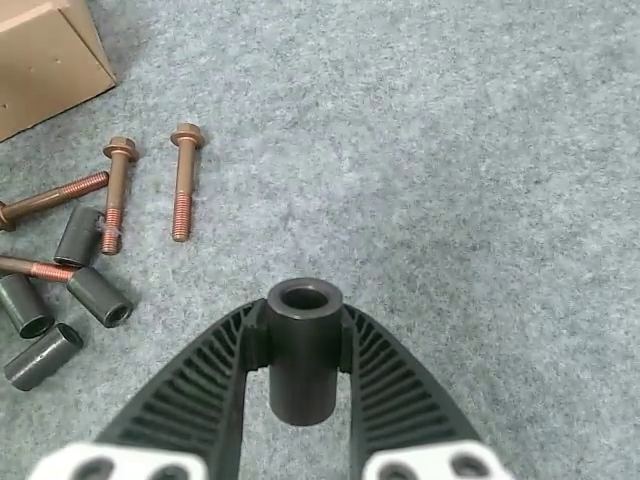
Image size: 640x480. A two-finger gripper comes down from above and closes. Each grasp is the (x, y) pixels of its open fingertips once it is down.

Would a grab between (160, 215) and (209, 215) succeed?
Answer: Yes

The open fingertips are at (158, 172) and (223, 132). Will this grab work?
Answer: Yes

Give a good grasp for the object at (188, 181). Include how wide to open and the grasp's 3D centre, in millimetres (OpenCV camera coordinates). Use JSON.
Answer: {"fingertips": [[161, 185], [213, 186]], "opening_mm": 34, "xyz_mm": [-88, -34, 281]}

